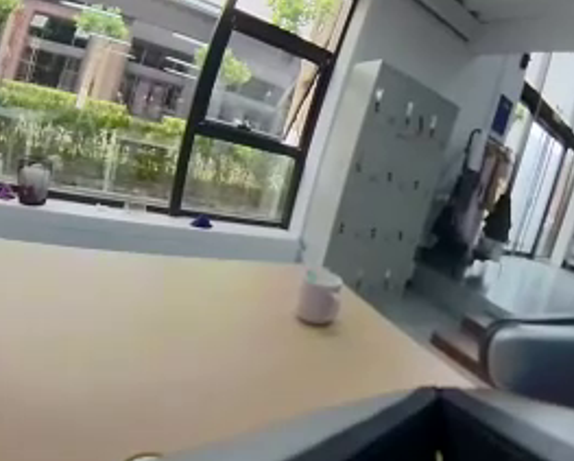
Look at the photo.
Query: Please determine how far apart point (282,339) and point (356,38) are. In metres, please. Digits only.
Result: 2.43
Query: distance camera point (335,20)
In metres, please. Digits only.
Result: 2.48
Query: Work out how far point (232,105) is from the camera's viewpoint. In metres, please. Digits only.
Result: 2.50
Query: Which is nearer in depth, point (356,38) or point (335,287)?
Result: point (335,287)
Query: Estimate the real-world distance between point (232,105) and point (335,20). In metres, please. Digits only.
Result: 1.10
